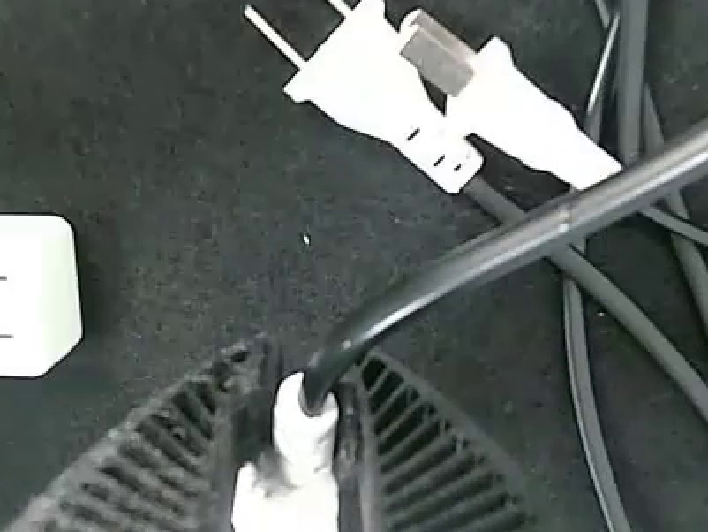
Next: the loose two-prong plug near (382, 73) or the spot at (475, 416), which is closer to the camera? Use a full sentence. In the depth comparison of the loose two-prong plug near (382, 73) and the spot at (475, 416), the closer one is the loose two-prong plug near (382, 73).
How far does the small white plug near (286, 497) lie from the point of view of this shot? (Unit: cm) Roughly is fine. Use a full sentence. The z-distance from the camera to the small white plug near (286, 497) is 13 cm.
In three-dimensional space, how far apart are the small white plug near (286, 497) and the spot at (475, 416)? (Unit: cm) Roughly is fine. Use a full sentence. Going straight from the small white plug near (286, 497) to the spot at (475, 416) covers 6 cm.
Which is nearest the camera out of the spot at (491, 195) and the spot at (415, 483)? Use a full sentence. In the depth comparison of the spot at (491, 195) and the spot at (415, 483), the closer one is the spot at (415, 483).
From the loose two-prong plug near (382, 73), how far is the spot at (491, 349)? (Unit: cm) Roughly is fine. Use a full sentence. The distance of the loose two-prong plug near (382, 73) from the spot at (491, 349) is about 6 cm.
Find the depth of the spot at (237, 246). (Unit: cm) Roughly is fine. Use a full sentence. Relative to the camera, the spot at (237, 246) sits at a depth of 17 cm.
